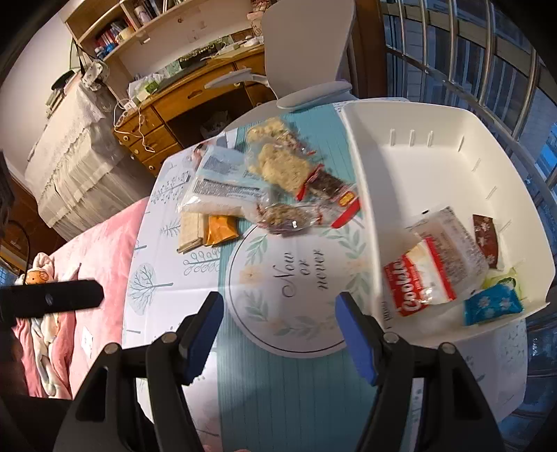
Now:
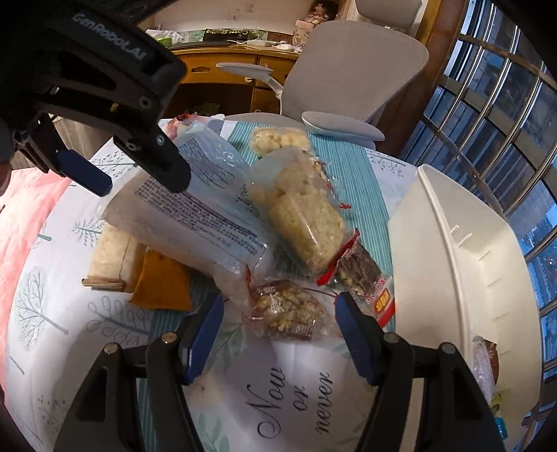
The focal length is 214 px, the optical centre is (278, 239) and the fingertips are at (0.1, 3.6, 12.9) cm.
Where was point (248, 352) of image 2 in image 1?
[271, 248]
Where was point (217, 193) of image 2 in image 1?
[233, 176]
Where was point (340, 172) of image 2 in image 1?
[312, 131]
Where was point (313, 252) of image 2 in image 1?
[289, 185]
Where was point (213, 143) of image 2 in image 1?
[223, 153]
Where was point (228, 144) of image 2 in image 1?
[232, 150]
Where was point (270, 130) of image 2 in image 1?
[256, 127]
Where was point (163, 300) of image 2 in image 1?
[223, 236]
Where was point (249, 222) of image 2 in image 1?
[253, 183]
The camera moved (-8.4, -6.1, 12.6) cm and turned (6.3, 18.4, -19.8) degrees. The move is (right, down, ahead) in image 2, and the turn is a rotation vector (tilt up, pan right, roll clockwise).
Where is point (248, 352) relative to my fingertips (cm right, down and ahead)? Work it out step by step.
Same point in image 1: (271, 248)
Lens distortion: too large to triangulate
Depth by eye: about 14.0 cm
Right of the camera: about -2.2 cm
Down from the camera: about 8.4 cm
Offset = (right, down, depth) - fingertips = (-2.2, 8.4, 14.0) - (0.1, 3.6, 12.9) = (-2.3, 4.8, 1.1) cm
Would the fingertips close on that exact spot? no
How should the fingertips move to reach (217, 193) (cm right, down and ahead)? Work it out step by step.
Same point in image 1: (233, 176)
Lens distortion: small
Corrected for the turn = (233, 176) rotated by (-6.3, -18.4, 19.8) degrees = (181, 170)
Disparity in x = 181 - 217 = -36 px
Pixels from centre = 181 - 278 = -97 px
Depth = (focal length * move right - pixels from centre * move ahead) / disparity = (214 * (-8.4) - (-97) * 12.6) / (-36) = (-1797.6 - (-1222.2)) / (-36) = -575.4 / (-36) = 16.0 cm
Right of the camera: about -4.9 cm
Down from the camera: about -3.6 cm
Offset = (right, down, depth) - fingertips = (-4.9, -3.6, 16.0) - (0.1, 3.6, 12.9) = (-5.0, -7.2, 3.1) cm
Would the fingertips close on that exact spot? no
